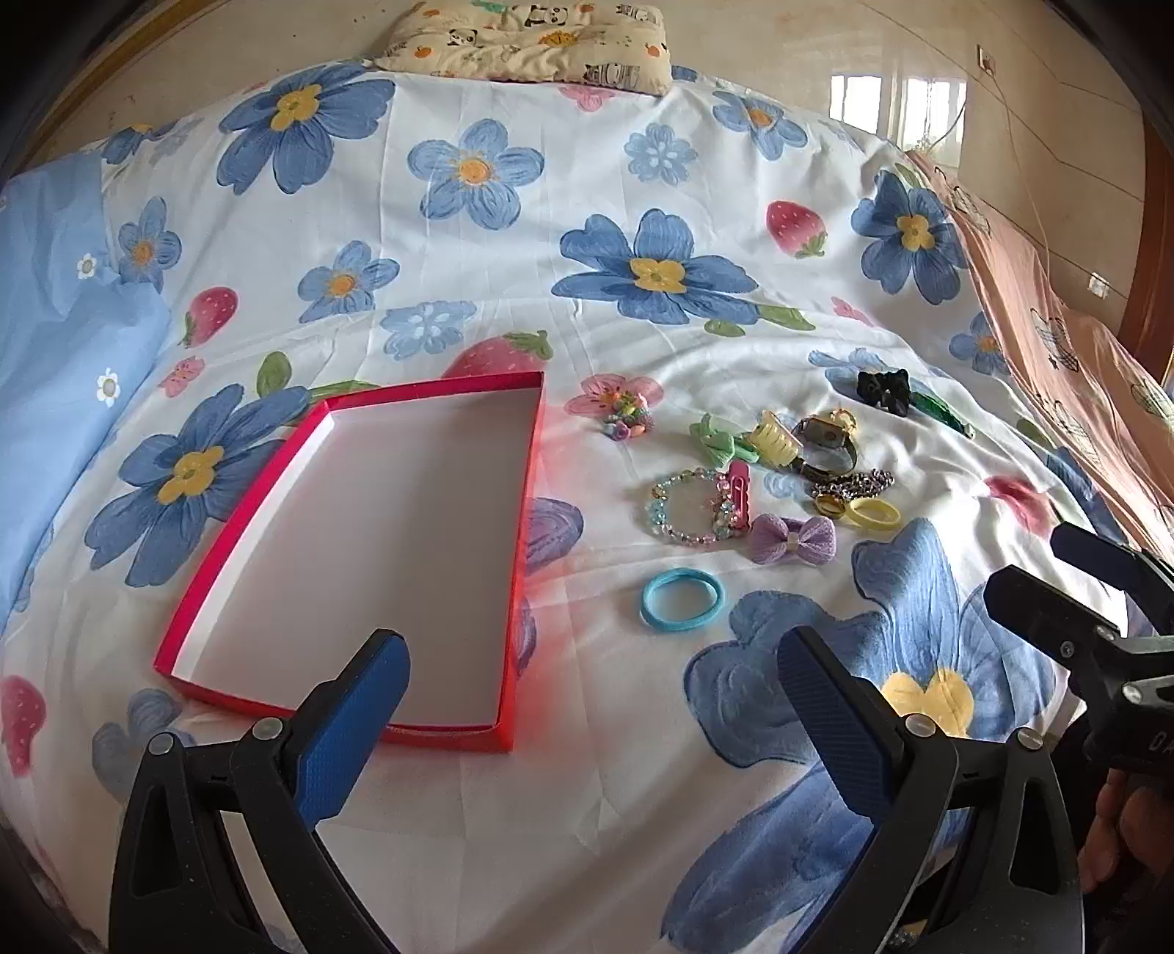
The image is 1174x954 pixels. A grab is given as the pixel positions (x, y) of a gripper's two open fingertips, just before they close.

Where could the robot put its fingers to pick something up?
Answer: [[680, 480], [777, 480]]

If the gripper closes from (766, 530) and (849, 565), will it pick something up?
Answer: No

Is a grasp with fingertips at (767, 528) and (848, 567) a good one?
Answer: No

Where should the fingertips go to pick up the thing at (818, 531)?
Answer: [[795, 513], [798, 585]]

